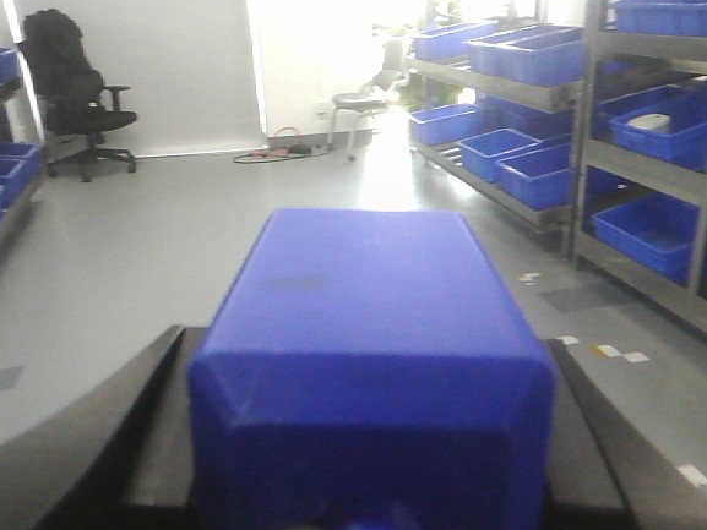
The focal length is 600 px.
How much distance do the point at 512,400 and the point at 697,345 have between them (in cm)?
223.6

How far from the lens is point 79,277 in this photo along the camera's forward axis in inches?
105.09

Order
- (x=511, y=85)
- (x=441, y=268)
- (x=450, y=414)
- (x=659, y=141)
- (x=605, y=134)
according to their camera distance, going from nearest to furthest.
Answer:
(x=450, y=414) < (x=441, y=268) < (x=659, y=141) < (x=605, y=134) < (x=511, y=85)

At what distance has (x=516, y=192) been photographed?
2801 mm

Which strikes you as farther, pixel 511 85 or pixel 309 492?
pixel 511 85

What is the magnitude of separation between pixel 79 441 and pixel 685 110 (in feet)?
8.487

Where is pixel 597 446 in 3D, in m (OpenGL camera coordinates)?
(0.032, -0.024, -0.083)

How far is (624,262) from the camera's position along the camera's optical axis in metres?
2.324

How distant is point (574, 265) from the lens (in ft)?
8.523

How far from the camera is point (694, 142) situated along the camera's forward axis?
2.006m

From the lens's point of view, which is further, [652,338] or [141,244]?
[141,244]

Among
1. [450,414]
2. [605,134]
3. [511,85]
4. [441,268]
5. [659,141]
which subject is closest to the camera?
[450,414]

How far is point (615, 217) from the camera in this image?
2.381 meters

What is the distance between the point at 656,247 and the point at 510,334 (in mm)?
2330

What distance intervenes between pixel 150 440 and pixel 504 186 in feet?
9.719

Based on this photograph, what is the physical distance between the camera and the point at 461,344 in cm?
7.6

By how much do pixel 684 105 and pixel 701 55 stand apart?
45.1 cm

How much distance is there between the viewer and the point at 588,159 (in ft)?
7.913

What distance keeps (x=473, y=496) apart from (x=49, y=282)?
2.872m

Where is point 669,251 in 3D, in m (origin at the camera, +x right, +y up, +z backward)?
(1.083, 0.047, -2.110)

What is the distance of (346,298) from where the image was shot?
9.0cm

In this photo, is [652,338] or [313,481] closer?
[313,481]

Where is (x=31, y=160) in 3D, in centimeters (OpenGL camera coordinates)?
(-173.0, 56.1, -326.3)
